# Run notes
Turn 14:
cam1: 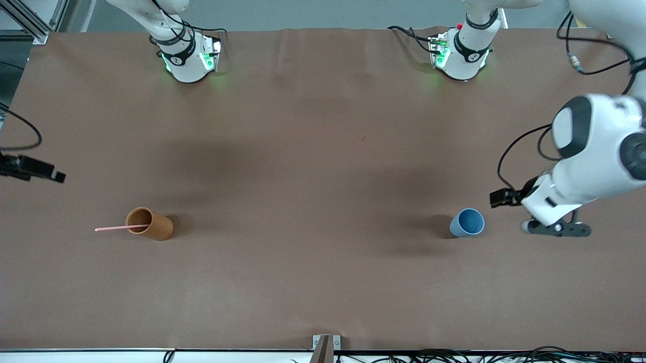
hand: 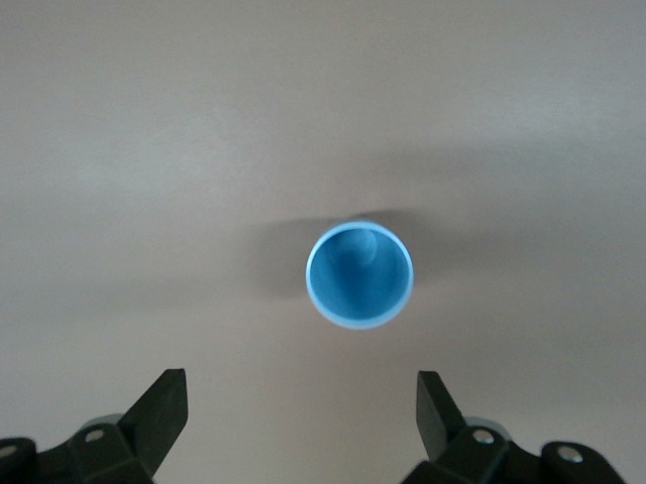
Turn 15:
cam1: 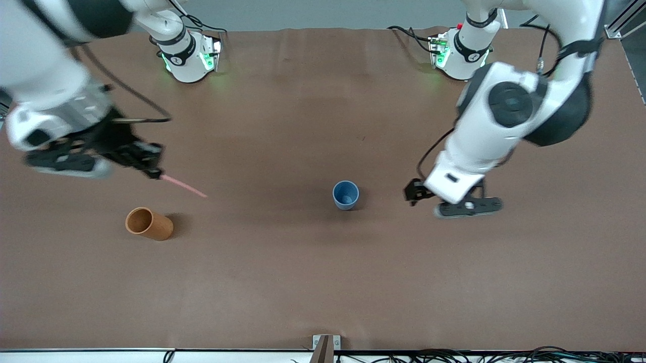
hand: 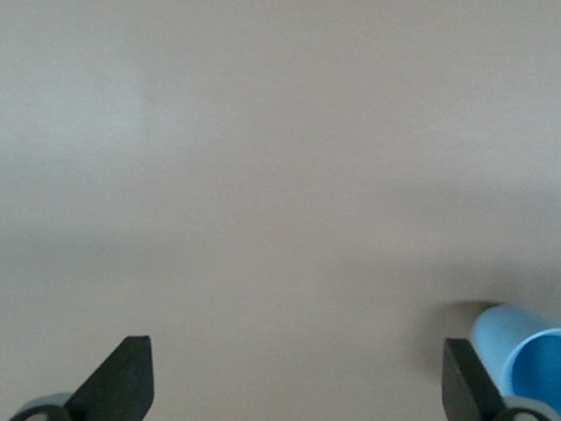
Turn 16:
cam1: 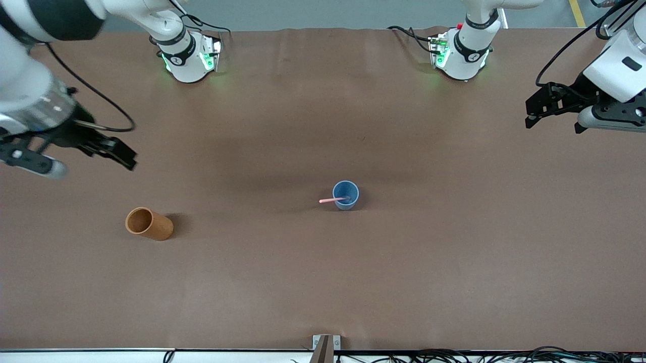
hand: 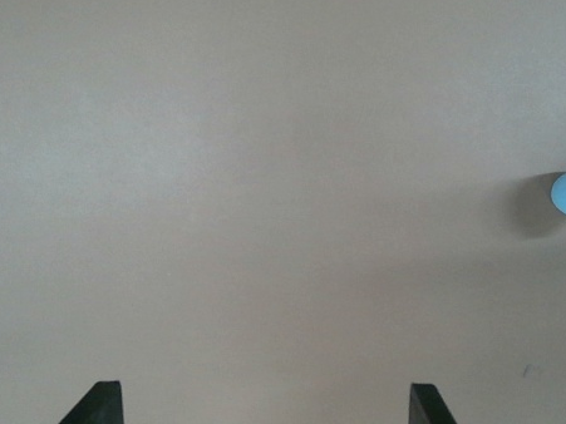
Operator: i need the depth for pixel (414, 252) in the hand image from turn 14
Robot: Estimated at 38.1 cm.
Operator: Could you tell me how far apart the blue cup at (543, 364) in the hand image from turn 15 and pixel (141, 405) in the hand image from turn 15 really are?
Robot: It's about 39.2 cm.
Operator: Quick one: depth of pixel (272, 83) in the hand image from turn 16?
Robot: Looks like 61.7 cm.
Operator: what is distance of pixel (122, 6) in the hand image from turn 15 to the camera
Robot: I'd estimate 43.8 cm.
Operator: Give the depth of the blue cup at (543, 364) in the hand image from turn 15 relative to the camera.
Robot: Roughly 42.1 cm.
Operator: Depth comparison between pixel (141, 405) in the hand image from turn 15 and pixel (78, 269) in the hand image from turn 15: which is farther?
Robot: My answer is pixel (78, 269) in the hand image from turn 15.
